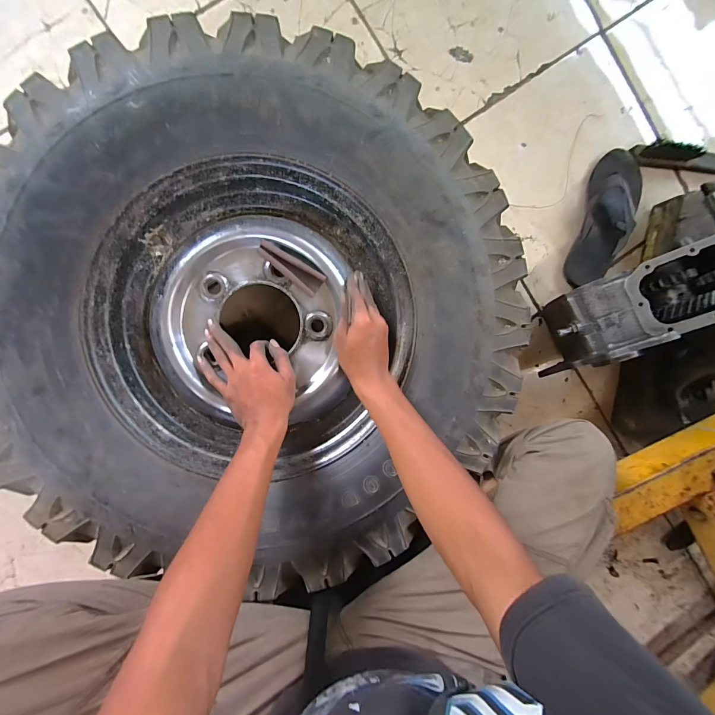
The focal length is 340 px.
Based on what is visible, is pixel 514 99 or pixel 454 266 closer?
pixel 454 266

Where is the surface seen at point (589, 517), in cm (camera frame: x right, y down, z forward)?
(29.7, 20.5, 43.4)

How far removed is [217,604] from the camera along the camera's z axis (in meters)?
0.266

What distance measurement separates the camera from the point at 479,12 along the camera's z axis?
0.616 metres

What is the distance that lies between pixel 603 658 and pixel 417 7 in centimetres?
90.5

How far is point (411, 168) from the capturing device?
1.448 feet

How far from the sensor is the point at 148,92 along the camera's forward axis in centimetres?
39.8

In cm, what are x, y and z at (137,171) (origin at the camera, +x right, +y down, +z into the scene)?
(-27.6, -23.2, 42.5)

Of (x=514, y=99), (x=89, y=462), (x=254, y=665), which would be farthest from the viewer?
(x=514, y=99)

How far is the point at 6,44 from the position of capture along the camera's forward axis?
0.543 metres

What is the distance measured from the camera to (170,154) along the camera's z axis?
426 mm

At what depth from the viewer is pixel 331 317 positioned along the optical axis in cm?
50.7

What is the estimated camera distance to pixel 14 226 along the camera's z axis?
0.393 meters

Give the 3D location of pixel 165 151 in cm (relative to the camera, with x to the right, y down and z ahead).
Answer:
(-24.0, -25.7, 42.4)

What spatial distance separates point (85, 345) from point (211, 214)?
9.66 inches

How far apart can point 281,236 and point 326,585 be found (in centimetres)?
49.5

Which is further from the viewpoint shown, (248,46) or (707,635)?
(707,635)

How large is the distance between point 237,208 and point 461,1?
56.8 cm

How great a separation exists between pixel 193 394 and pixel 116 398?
3.76 inches

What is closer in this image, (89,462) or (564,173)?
(89,462)

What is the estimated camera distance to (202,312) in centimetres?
48.8

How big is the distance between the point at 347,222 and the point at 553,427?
17.17 inches

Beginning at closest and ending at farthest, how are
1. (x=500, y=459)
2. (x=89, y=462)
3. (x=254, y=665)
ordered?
(x=254, y=665)
(x=89, y=462)
(x=500, y=459)
